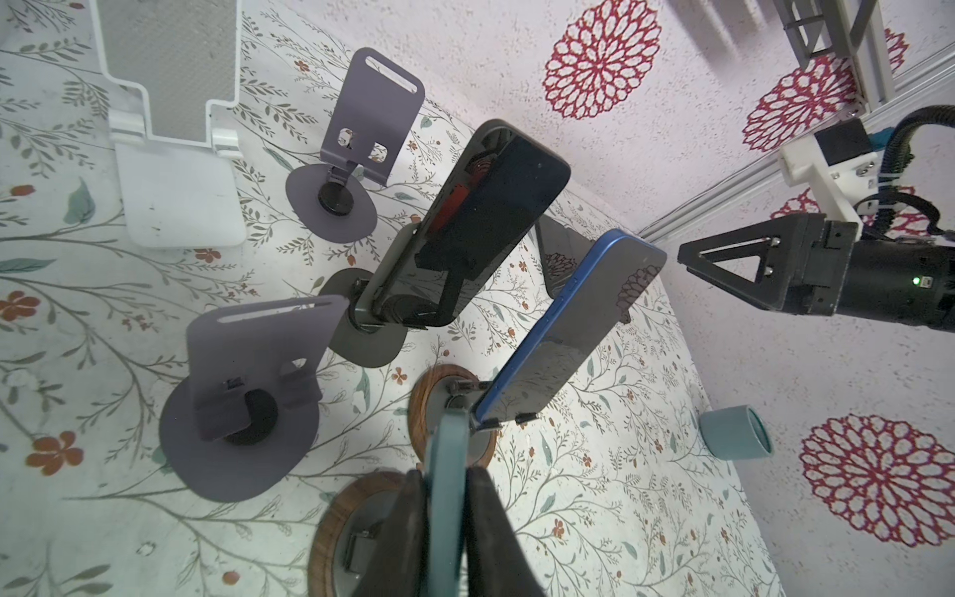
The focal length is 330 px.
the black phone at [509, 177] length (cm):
14.1
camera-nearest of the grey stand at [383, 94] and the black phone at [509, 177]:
black phone
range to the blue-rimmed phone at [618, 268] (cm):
18.0
